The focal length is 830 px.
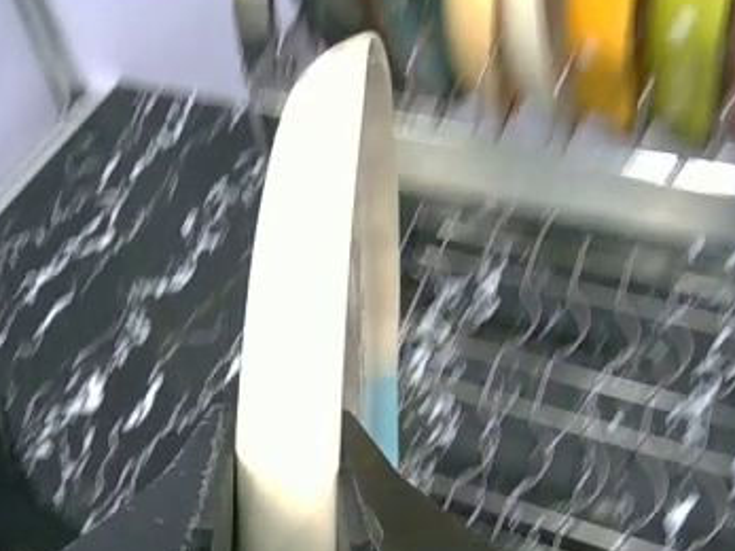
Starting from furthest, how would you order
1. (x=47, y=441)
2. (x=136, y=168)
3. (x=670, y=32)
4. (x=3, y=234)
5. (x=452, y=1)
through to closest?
(x=136, y=168) → (x=3, y=234) → (x=47, y=441) → (x=452, y=1) → (x=670, y=32)

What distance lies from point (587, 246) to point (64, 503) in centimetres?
51.4

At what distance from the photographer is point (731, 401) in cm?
67.3

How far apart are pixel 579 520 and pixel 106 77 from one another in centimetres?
76.9

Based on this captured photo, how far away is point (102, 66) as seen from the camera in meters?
1.019

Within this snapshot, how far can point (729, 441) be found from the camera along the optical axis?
648mm

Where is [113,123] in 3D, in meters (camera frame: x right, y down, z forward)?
(-0.303, -0.180, 0.972)

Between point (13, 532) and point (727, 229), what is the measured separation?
12.93 inches

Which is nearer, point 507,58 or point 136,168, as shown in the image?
point 507,58

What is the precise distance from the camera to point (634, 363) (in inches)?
27.61

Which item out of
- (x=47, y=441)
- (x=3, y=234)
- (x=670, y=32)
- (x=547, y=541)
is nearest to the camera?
(x=670, y=32)

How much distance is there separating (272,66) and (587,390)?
419 mm

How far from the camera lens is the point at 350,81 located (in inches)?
5.38

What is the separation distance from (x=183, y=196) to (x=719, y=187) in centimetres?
65.5

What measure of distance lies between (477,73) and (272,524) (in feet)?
0.894

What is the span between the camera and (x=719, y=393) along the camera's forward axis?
2.224 ft

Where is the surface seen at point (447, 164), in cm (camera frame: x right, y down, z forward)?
(3.3, -4.6, 35.4)

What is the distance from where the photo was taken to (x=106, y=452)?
66.9cm

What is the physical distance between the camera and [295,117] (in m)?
0.131

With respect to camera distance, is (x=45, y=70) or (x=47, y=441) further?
(x=45, y=70)

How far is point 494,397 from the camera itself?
2.256 feet

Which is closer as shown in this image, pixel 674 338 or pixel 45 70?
pixel 674 338

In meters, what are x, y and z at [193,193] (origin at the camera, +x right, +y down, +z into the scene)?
(-0.186, -0.087, 0.879)
